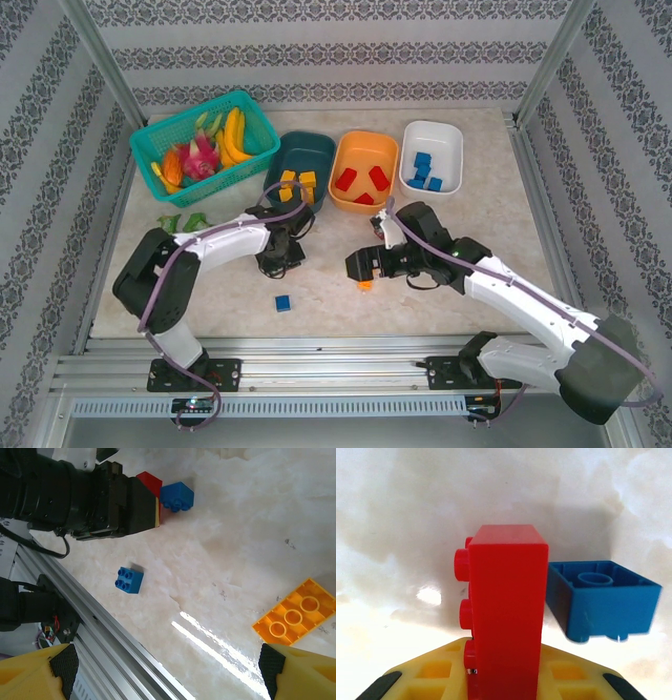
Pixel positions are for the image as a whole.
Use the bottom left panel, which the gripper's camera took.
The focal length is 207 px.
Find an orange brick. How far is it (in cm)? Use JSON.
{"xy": [296, 616], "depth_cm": 16.7}
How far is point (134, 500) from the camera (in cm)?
20.5
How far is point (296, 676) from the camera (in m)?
0.069
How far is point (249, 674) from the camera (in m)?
0.203
